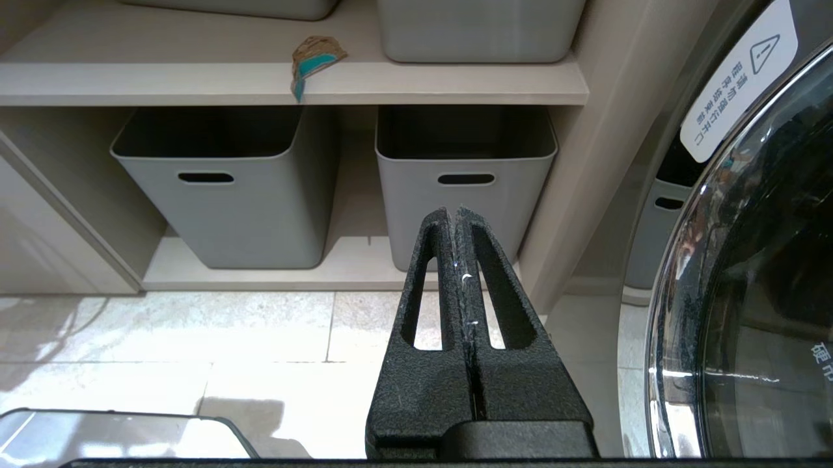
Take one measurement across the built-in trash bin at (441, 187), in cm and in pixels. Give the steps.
Real size ≈ 23.3 cm
Edge pixels: (382, 188), (541, 186)
Apparent size = √((541 − 382)² + (188 − 186)²) = 159 px
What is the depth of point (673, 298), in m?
0.33
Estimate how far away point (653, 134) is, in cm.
37.1
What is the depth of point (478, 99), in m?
0.50
